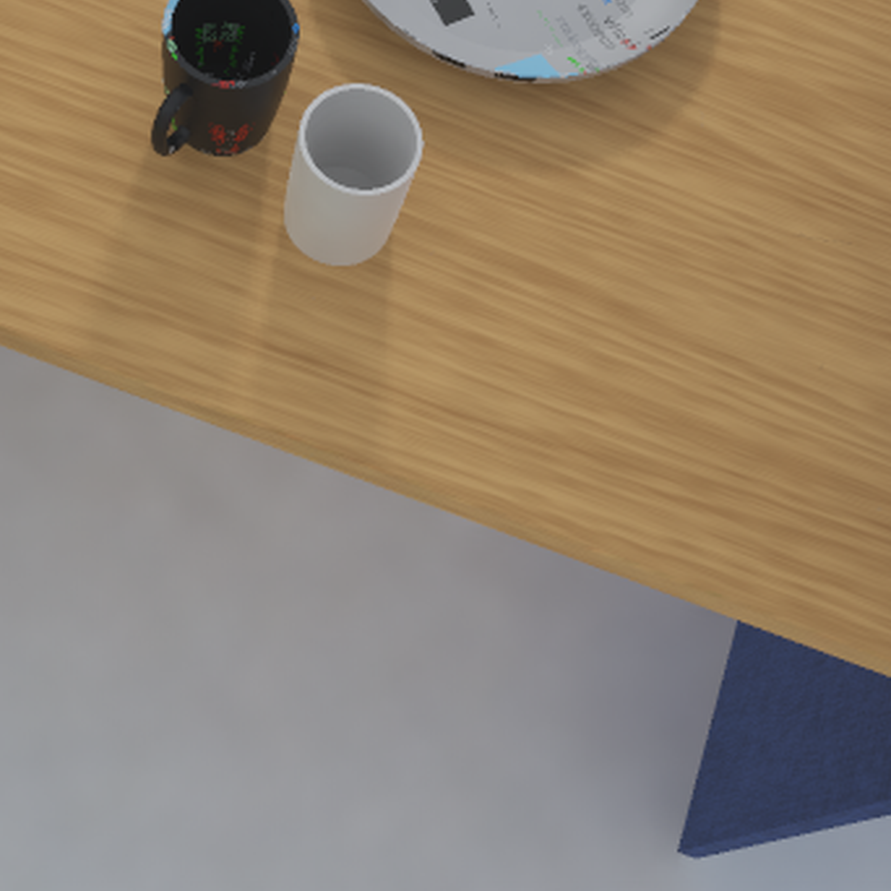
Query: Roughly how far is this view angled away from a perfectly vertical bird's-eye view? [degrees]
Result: 21
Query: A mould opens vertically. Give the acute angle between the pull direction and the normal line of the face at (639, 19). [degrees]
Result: 21
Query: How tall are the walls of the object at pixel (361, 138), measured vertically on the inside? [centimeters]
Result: 9.4
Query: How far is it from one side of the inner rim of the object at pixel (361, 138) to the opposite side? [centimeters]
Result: 6.5
